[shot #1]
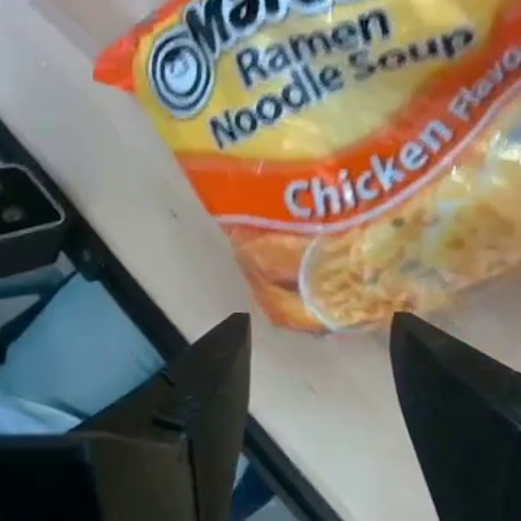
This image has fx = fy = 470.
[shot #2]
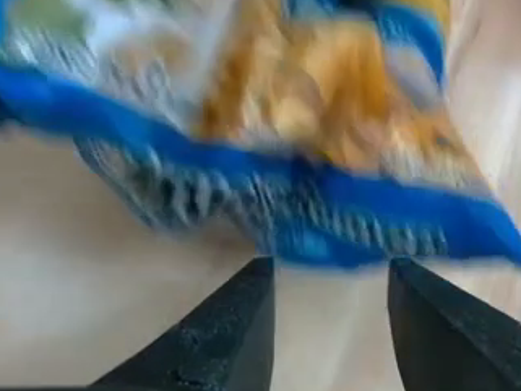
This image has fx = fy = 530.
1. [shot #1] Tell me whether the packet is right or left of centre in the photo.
right
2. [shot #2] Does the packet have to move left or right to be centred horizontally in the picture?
right
